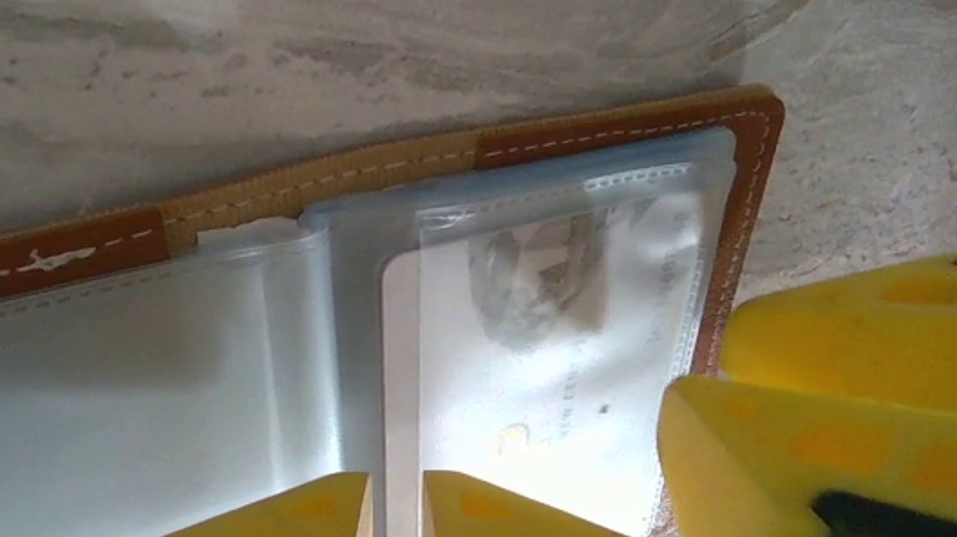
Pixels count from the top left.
You're looking through the wrist camera. How would you move to aim straight at the pale credit card near (559, 353) in centimetres?
right 2.5 centimetres and up 0.8 centimetres
How much does the wrist need to advance for the fingertips to be even with the pale credit card near (559, 353) in centimetres?
approximately 2.4 centimetres
